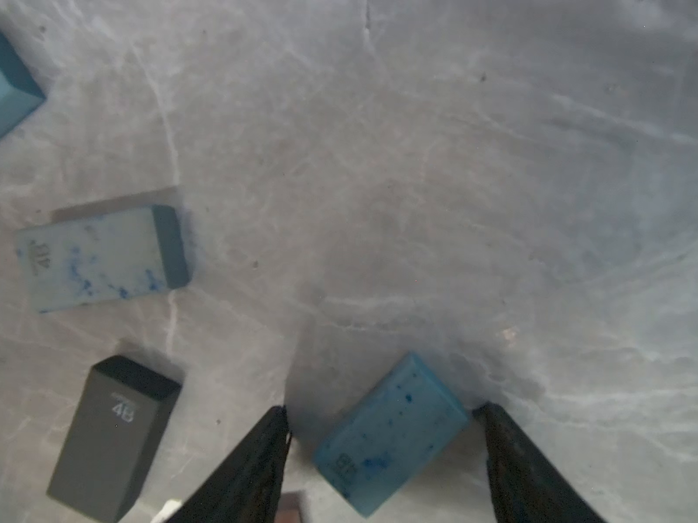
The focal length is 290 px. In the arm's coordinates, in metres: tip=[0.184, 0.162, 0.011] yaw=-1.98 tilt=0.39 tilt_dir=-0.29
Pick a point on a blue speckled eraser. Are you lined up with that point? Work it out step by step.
Blue speckled eraser: pixel (392, 434)
Where the gripper would land: (386, 422)
Error right in the picture: about 0.002 m
Error up in the picture: about 0.000 m
Picture right, in the arm's axes = (cos(yaw), sin(yaw)) = (cos(-1.98), sin(-1.98)) = (-0.398, -0.917)
Picture up, in the arm's axes = (-sin(yaw), cos(yaw)) = (0.917, -0.398)
Move = error right * picture right + error up * picture up = 0.002 * (-0.398, -0.917) + 0.000 * (0.917, -0.398) = (-0.001, -0.002) m
Goal = tip + move = (0.184, 0.162) + (-0.001, -0.002) = (0.183, 0.160) m
Length of the move = sqrt((-0.001)^2 + (-0.002)^2) = 0.002 m
Lined up (within 0.02 m)? 0.002 < 0.02, so yes
